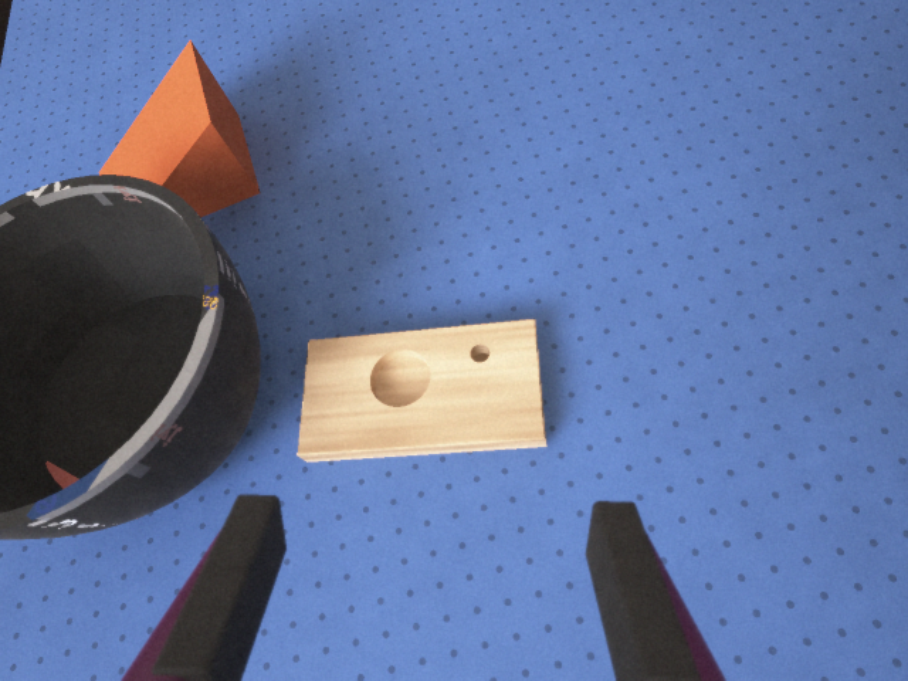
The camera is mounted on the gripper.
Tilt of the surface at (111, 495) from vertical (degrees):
3
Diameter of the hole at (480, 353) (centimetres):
0.7
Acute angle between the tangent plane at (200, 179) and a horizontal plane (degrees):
90
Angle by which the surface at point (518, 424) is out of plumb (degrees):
90
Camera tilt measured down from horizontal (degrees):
63
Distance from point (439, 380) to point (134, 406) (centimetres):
11.2
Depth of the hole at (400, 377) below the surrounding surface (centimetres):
0.6
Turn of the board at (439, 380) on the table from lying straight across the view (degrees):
1
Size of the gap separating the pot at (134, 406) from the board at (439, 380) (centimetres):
1.5
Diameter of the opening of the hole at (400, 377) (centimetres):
2.1
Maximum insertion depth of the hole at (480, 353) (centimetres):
0.7
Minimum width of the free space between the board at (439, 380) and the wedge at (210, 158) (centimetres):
8.4
